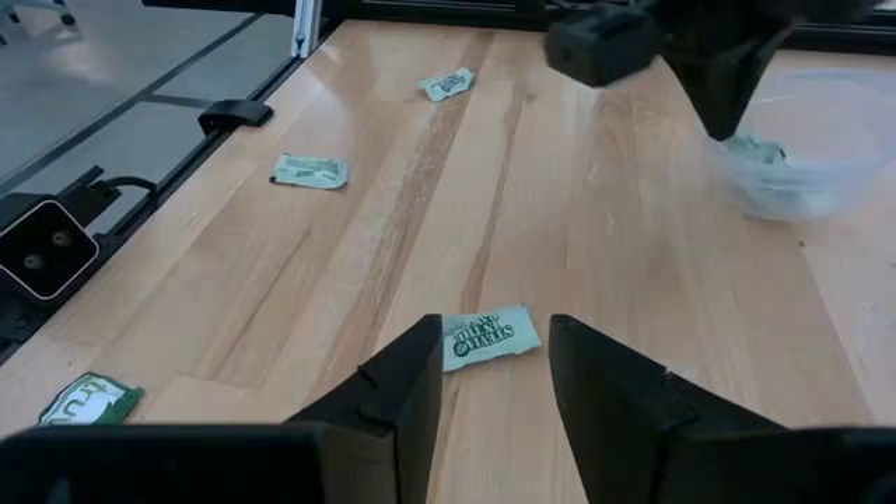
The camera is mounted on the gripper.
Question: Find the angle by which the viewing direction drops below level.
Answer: 47°

